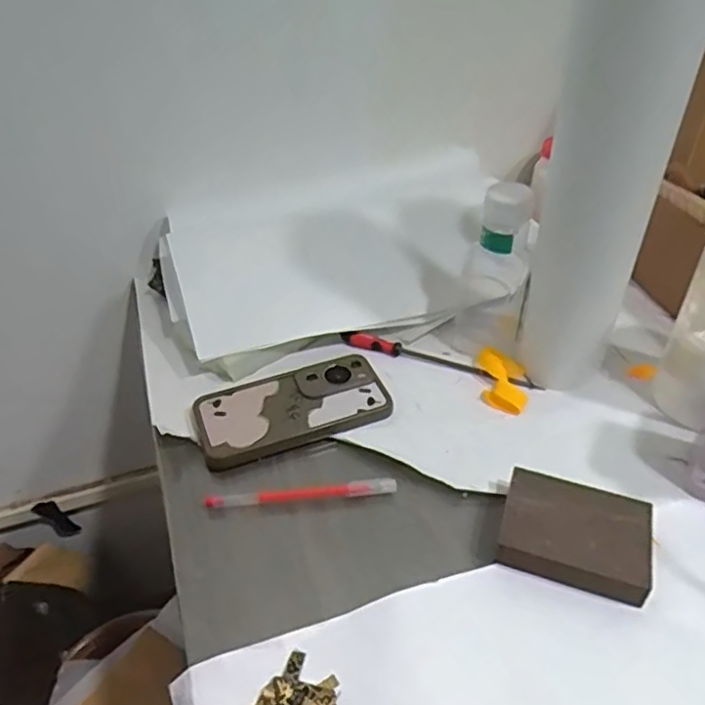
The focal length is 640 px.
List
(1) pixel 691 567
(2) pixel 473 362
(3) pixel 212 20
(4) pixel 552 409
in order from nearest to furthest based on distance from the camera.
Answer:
1. (3) pixel 212 20
2. (1) pixel 691 567
3. (4) pixel 552 409
4. (2) pixel 473 362

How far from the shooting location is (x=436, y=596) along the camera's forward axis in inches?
16.49

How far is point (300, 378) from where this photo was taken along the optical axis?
22.65 inches

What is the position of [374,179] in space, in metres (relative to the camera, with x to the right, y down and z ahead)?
(0.025, -0.195, 0.716)

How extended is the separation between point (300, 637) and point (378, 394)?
8.64 inches

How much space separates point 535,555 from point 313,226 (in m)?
0.42

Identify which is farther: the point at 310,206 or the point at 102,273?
the point at 310,206

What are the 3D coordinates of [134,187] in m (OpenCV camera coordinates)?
(-0.178, -0.134, 0.518)

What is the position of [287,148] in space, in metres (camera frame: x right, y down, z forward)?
(-0.061, -0.192, 0.599)

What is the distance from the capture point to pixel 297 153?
0.61 meters

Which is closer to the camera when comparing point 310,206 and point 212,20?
point 212,20

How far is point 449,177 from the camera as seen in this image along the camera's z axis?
0.76 metres

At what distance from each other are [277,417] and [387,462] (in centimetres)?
10.0

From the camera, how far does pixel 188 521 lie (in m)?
0.47

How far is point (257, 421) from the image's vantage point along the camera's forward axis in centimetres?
53.4

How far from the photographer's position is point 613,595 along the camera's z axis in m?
0.42

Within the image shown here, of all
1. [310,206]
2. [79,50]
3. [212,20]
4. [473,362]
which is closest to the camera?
[79,50]

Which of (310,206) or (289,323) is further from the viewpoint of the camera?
(289,323)

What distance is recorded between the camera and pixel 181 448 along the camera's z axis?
0.53 m

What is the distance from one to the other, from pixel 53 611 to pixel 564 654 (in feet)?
2.33

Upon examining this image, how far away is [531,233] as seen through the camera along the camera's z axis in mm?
543

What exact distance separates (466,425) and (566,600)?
16.2 cm

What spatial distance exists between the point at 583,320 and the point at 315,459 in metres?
0.25
